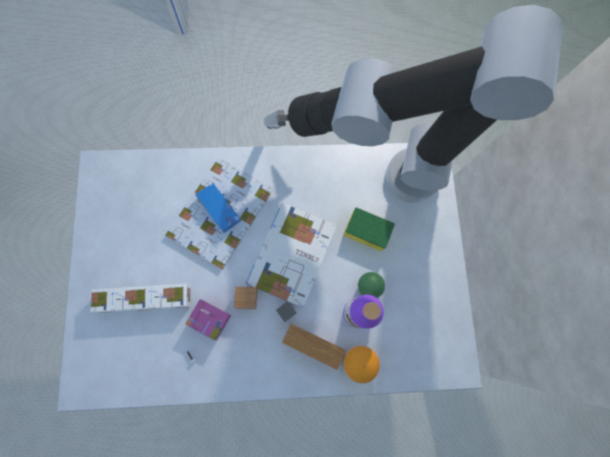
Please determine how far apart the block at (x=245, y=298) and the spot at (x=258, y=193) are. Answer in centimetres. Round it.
23
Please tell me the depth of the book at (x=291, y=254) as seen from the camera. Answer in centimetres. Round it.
86
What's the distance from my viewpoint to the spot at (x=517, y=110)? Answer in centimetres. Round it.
52
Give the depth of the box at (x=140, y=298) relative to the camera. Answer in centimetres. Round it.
80
